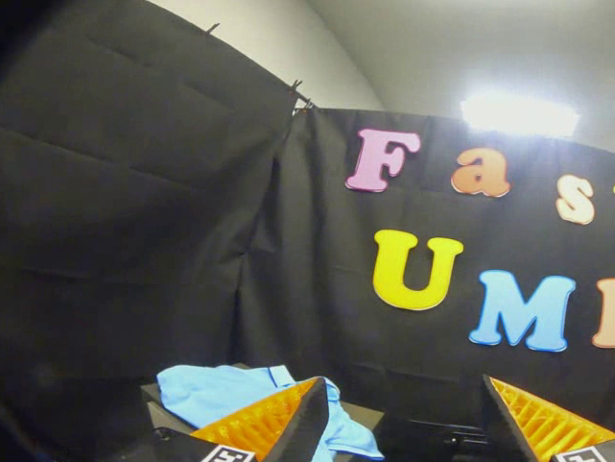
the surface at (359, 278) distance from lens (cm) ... 110.7
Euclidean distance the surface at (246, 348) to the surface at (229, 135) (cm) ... 92.0
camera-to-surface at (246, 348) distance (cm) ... 113.7
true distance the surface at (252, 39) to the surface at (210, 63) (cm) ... 61.9
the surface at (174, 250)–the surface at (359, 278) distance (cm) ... 68.1
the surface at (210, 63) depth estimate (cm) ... 94.7
